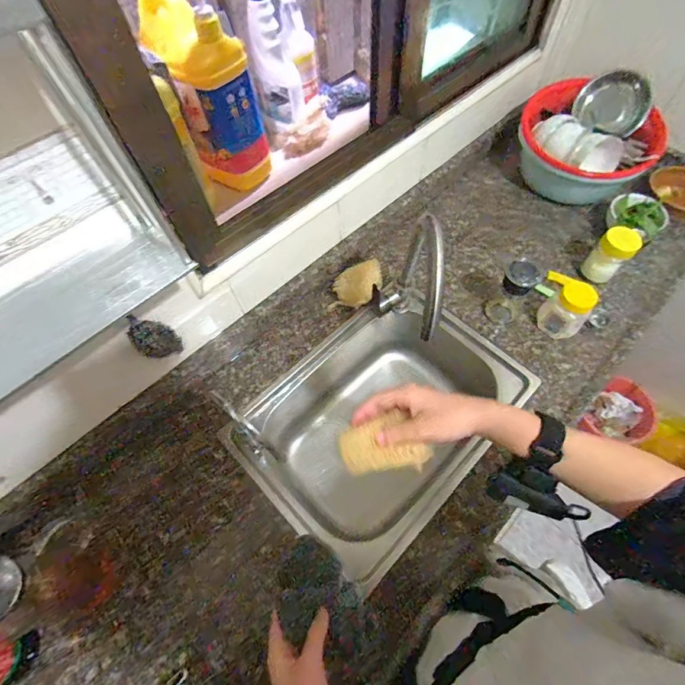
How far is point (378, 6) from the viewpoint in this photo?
1.932 feet

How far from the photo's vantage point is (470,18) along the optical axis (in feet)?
3.211

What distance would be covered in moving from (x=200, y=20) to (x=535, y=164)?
2.389ft

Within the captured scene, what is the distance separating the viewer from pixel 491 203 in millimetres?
916

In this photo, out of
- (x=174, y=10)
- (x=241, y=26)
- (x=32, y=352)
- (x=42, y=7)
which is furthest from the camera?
(x=241, y=26)

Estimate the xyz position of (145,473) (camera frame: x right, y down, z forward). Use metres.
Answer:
(-0.313, 0.211, 0.606)

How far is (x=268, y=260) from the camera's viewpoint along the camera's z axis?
87.1 cm

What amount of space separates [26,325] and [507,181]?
1.023 m

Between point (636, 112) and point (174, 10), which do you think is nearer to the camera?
point (174, 10)

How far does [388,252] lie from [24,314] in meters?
0.655

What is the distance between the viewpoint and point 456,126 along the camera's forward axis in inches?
34.28

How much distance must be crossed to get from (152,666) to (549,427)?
0.601m

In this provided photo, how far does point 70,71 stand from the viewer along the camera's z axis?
13.12 inches

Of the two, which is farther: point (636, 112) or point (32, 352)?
point (636, 112)

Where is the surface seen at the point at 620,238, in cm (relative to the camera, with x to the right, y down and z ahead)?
(52.5, -19.4, 68.9)

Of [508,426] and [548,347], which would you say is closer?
[508,426]

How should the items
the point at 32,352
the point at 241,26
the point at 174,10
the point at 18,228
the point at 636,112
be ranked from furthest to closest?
the point at 636,112 > the point at 241,26 > the point at 174,10 > the point at 32,352 > the point at 18,228

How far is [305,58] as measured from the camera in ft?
2.296

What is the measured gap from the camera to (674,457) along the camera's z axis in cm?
125.4

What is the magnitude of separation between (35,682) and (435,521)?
58.1 centimetres

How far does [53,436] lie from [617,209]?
1158 millimetres

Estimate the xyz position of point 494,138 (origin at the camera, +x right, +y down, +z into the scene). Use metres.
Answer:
(0.412, -0.545, 0.998)

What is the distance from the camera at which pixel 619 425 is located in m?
1.293
